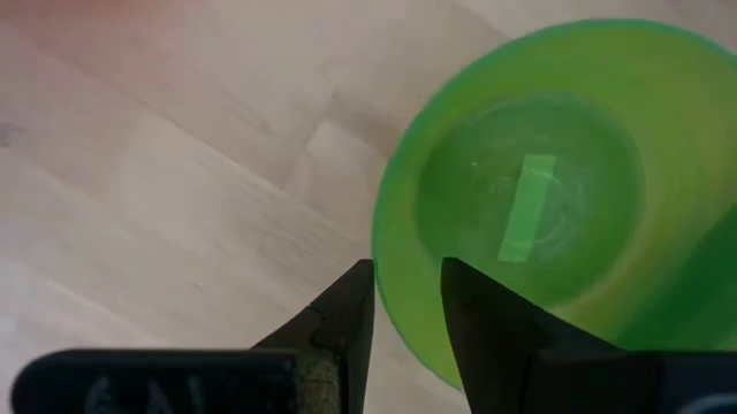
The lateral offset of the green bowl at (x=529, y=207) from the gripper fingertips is 5.0 cm to the right.
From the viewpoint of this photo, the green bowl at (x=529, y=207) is 14.2 cm away.
